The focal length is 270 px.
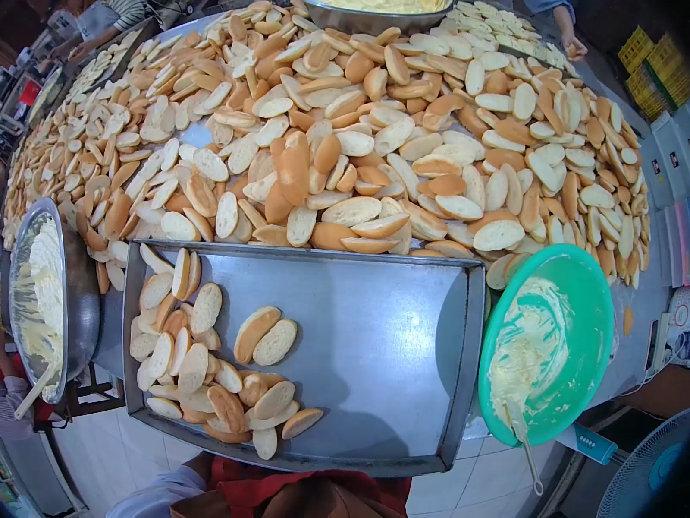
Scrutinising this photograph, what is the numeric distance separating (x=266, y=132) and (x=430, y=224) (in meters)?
0.308

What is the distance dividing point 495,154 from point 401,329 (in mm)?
346

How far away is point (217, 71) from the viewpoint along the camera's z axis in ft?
1.395

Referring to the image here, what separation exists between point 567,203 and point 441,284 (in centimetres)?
29.7

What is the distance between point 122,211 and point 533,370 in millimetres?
844

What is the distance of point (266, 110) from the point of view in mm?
412

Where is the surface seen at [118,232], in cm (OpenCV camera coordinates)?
(-46.5, -5.3, 39.8)

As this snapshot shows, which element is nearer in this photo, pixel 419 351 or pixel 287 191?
pixel 287 191

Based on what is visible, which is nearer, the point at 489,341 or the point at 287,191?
the point at 489,341

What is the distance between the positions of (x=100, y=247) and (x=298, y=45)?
573 mm

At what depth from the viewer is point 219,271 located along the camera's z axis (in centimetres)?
41.2

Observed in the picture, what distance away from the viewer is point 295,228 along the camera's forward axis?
14.60 inches

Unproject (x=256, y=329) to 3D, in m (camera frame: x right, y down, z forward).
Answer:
(-0.136, 0.110, 0.388)

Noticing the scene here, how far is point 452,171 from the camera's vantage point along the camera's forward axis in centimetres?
41.4

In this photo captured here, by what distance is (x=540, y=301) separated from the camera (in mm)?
395

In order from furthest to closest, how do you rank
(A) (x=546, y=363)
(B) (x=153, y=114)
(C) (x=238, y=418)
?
1. (B) (x=153, y=114)
2. (A) (x=546, y=363)
3. (C) (x=238, y=418)

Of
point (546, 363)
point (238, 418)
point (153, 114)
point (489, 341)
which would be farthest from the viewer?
point (153, 114)

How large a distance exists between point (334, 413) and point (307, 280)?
22.7 centimetres

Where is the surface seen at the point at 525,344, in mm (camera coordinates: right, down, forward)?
(324, 152, 374)

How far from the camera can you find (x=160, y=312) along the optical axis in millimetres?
360

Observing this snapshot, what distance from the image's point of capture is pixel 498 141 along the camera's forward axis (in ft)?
1.299

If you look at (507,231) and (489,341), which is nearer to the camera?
(489,341)

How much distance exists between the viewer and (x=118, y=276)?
1.322 feet
